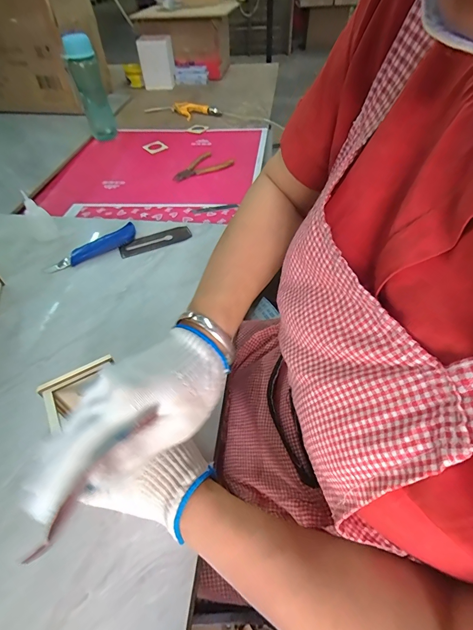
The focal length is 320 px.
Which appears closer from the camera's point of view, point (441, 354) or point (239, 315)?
point (441, 354)

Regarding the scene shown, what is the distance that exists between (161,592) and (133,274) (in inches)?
16.66

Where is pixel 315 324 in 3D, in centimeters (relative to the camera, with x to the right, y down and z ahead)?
(5.1, 0.6, 20.7)

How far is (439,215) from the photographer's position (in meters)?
0.147

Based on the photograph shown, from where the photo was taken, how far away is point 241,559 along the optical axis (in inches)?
9.19

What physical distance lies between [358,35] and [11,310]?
0.547m

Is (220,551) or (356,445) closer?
(356,445)

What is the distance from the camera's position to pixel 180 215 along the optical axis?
68.5cm

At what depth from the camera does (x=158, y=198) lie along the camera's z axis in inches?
31.57

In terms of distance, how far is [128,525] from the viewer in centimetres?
31.6

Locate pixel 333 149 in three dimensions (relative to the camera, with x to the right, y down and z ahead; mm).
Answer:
(77, -130, 255)

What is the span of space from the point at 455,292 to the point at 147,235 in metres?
0.557

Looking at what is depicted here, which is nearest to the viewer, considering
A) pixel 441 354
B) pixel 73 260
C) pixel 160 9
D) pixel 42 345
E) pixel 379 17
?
pixel 441 354

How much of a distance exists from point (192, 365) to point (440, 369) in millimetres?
162

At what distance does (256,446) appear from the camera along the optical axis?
41.1 cm

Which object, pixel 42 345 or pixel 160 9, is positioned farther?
pixel 160 9

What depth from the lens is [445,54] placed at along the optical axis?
15.1cm

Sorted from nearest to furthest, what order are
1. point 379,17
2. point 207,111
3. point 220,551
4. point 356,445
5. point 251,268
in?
point 356,445, point 379,17, point 220,551, point 251,268, point 207,111

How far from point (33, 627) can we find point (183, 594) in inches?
4.92

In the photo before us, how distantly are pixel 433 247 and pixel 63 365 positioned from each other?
1.470 feet

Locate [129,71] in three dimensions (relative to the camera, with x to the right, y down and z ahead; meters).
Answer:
(-0.403, -0.916, 1.219)

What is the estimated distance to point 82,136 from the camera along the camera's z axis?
944mm

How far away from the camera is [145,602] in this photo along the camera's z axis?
0.913 ft
